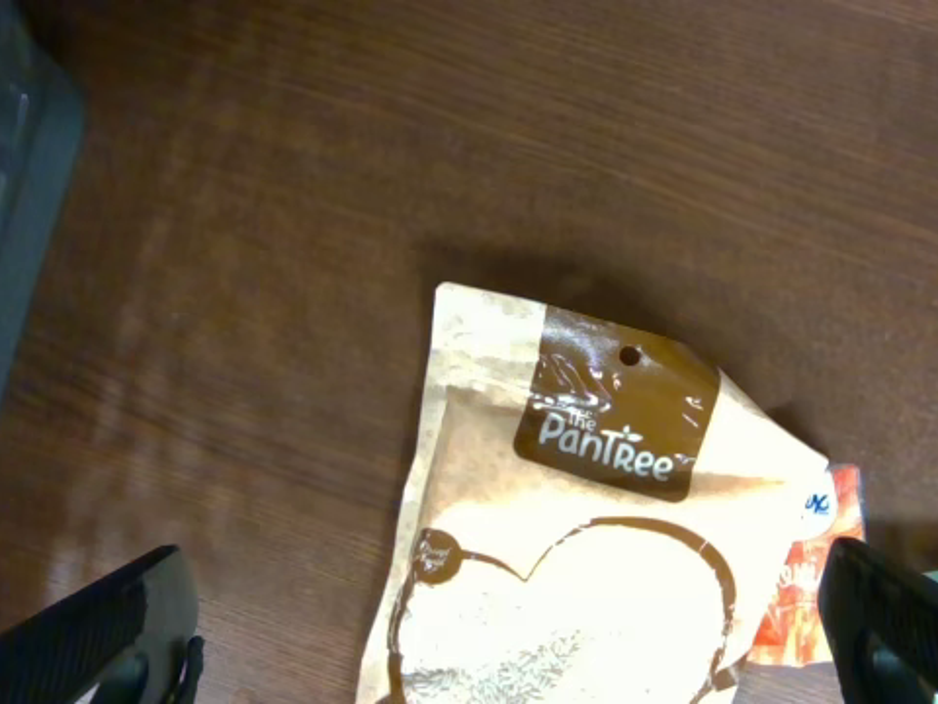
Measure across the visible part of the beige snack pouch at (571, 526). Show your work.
Physical span ≈ 15.2 cm
Edge pixels: (404, 493), (779, 568)
Span in the image = sqrt((779 - 404)^2 + (568 - 493)^2) = 382 px
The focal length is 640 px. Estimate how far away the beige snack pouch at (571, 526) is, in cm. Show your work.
Depth = focal length * physical span / span in the image = 640 * 15.2 / 382 = 25.5 cm
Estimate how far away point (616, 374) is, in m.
0.242
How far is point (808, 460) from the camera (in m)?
0.234
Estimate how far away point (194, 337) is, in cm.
27.6
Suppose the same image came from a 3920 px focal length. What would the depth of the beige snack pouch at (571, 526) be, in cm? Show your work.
Depth = focal length * physical span / span in the image = 3920 * 15.2 / 382 = 156.0 cm
